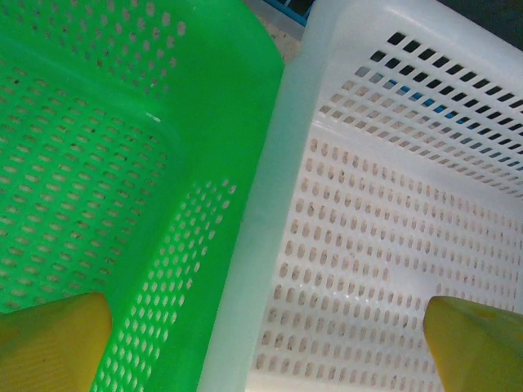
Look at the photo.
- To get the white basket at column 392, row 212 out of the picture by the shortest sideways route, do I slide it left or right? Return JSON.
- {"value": "right"}
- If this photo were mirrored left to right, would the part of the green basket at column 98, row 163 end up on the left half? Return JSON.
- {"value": "no"}
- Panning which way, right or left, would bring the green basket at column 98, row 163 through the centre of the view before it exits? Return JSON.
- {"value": "left"}
